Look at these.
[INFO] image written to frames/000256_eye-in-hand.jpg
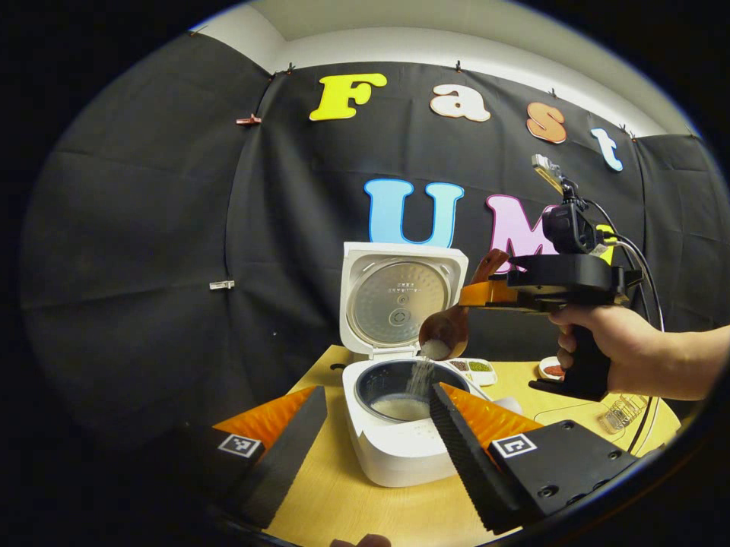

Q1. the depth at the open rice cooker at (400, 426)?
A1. About 23.2 cm

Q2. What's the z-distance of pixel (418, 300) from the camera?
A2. About 45.7 cm

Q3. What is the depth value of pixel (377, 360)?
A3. About 46.1 cm

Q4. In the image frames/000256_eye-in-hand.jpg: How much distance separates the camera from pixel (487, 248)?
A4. About 74.3 cm

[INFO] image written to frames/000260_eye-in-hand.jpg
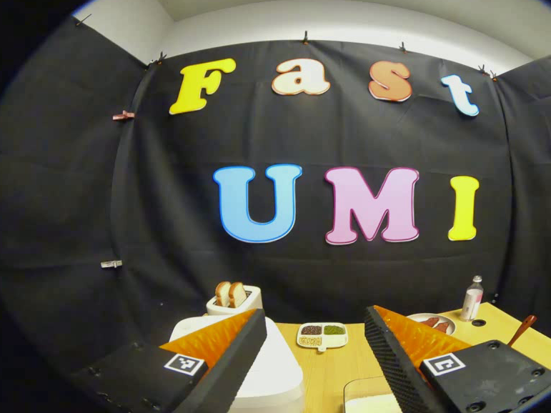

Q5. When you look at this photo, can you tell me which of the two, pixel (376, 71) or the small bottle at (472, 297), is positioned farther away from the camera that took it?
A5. Pixel (376, 71)

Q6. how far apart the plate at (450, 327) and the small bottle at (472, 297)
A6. About 14.2 cm

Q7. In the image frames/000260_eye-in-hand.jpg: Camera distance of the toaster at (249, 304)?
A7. About 63.5 cm

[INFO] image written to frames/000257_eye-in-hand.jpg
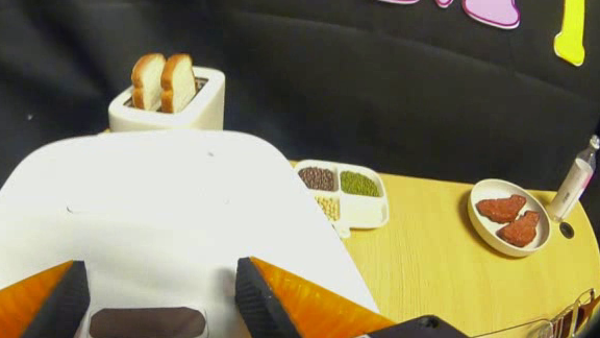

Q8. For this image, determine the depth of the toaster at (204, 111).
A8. About 40.8 cm

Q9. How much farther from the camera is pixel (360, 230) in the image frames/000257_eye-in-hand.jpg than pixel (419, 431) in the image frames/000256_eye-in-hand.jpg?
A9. 25.9 cm

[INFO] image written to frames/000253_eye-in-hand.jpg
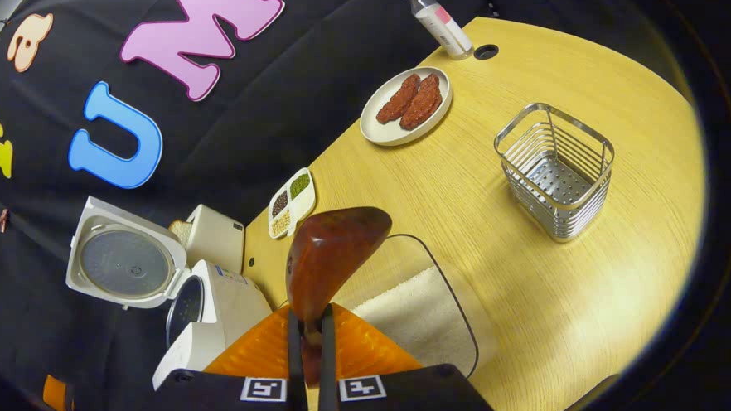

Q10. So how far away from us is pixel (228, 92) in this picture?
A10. About 54.3 cm

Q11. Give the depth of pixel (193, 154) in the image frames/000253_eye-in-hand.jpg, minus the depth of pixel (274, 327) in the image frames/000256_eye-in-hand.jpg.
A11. -27.1 cm

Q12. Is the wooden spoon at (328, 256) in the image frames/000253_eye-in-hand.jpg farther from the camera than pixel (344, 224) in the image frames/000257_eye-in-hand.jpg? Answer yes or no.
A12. No

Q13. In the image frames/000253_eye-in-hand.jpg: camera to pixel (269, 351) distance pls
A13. About 8.3 cm

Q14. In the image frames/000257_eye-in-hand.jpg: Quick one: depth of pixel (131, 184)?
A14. About 21.5 cm

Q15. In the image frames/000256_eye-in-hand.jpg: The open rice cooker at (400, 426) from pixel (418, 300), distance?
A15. About 27.5 cm

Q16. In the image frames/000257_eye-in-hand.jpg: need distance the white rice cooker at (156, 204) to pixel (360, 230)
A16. About 34.0 cm

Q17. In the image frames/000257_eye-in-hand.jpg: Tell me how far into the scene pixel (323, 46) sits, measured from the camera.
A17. About 56.7 cm

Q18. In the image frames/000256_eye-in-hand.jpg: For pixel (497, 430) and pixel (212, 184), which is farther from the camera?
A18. Pixel (212, 184)

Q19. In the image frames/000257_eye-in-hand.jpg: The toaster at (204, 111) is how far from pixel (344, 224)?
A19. About 26.1 cm

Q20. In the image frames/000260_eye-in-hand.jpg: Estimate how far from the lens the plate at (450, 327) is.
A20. About 48.6 cm

